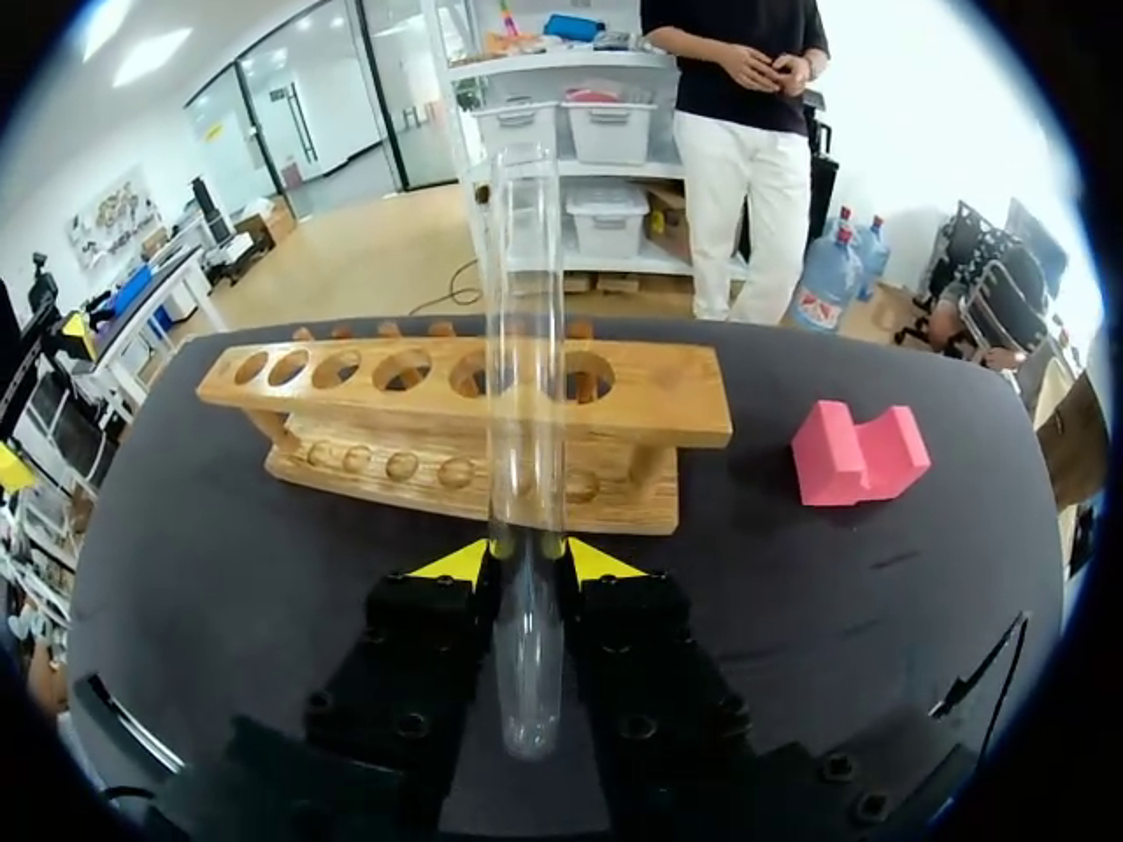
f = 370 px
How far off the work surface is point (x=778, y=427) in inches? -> about 0.0 in
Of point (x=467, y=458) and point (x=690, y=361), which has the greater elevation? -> point (x=690, y=361)
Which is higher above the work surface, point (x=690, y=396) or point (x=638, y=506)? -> point (x=690, y=396)
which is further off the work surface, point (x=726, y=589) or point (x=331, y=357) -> point (x=331, y=357)
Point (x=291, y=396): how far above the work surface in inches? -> about 3.3 in
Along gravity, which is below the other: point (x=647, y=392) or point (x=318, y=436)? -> point (x=318, y=436)
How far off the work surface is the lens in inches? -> about 6.5 in
